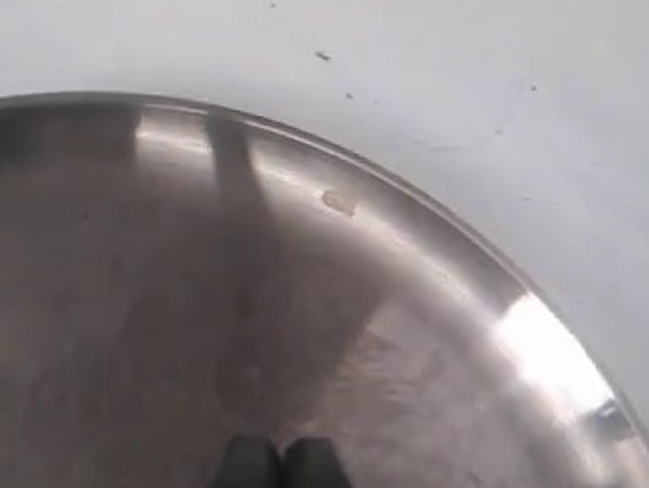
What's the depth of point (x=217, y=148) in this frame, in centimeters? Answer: 27
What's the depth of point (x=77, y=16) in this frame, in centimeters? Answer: 29
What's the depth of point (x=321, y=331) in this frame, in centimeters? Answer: 25
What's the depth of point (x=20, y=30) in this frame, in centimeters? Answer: 28
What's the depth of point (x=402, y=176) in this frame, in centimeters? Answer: 30
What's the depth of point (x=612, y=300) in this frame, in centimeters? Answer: 30
